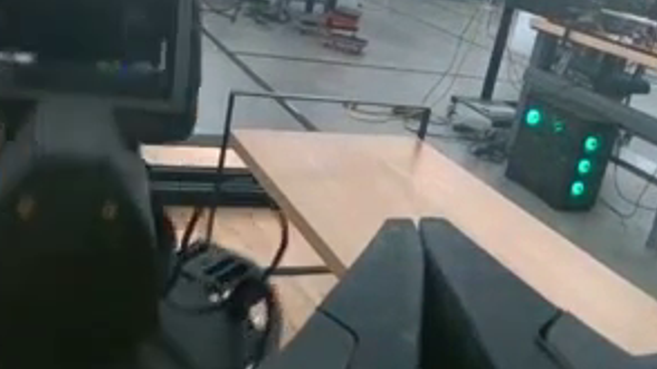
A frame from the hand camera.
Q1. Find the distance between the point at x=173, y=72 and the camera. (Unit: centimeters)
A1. About 28.3 centimeters

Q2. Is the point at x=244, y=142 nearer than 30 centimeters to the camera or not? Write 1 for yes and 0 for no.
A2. 0

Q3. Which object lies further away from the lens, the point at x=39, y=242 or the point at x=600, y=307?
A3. The point at x=600, y=307

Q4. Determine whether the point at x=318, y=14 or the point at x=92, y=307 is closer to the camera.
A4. The point at x=92, y=307

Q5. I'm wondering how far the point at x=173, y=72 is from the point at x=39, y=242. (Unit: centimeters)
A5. About 8.9 centimeters

